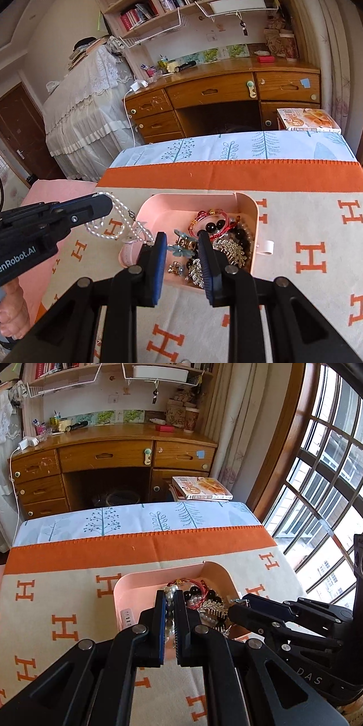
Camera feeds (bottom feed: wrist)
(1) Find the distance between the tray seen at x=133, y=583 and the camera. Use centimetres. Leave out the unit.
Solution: 25.6
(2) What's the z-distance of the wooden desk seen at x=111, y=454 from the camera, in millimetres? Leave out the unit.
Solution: 729
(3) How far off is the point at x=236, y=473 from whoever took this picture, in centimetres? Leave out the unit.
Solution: 92.7
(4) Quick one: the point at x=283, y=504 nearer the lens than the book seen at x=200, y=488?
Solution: No.
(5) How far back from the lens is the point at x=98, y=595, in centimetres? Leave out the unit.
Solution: 24.8
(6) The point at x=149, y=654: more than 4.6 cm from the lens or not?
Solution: Yes.
